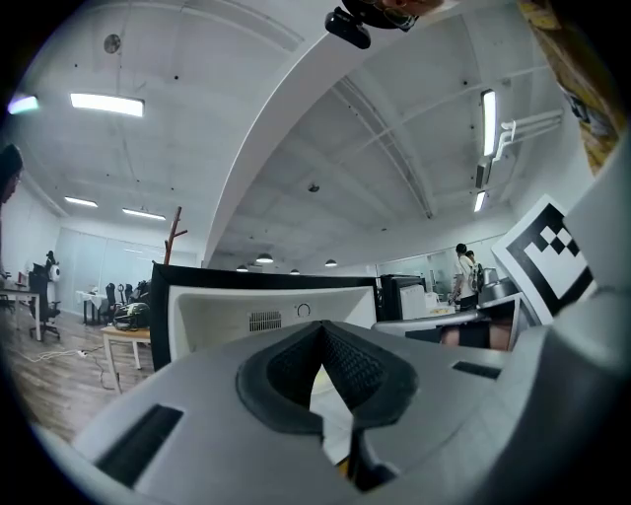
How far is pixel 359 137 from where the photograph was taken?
2.065m

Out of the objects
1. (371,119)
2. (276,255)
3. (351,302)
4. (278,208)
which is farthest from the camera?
(276,255)

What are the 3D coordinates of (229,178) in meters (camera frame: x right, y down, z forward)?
(-0.742, -0.615, 1.077)

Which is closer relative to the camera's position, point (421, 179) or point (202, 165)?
point (202, 165)

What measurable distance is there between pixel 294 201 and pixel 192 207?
2818 millimetres

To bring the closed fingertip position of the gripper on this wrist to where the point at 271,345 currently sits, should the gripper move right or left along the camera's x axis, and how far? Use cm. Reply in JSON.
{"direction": "left", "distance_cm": 3.2}

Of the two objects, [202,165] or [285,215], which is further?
[285,215]

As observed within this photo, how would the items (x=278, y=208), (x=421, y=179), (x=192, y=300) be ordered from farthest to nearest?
(x=278, y=208), (x=421, y=179), (x=192, y=300)

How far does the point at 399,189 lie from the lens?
334.7 cm

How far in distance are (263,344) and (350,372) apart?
5.3cm

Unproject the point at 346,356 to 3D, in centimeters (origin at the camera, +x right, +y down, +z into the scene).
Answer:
(1.7, 6.2, 7.6)

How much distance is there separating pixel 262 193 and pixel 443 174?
4.220 m

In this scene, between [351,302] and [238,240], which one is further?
[238,240]

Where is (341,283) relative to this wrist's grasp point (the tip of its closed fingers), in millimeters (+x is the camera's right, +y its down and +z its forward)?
(38, 9, 164)

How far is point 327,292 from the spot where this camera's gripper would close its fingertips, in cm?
14.1

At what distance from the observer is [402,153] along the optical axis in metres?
2.084

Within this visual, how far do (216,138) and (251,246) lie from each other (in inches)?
157.71

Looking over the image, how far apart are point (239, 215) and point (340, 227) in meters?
3.198

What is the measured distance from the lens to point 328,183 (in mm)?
3148

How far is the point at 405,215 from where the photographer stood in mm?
4546

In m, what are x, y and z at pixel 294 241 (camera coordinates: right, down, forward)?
(-0.859, -0.362, 5.536)

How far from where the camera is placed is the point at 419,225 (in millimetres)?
4629

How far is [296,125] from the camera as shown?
6.061 feet

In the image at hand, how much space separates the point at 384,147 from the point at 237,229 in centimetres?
446.7

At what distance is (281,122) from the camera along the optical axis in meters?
0.705

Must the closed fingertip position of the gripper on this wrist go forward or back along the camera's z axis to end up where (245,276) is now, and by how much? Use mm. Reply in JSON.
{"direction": "forward", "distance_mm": 61}

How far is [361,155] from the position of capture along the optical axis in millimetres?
2427
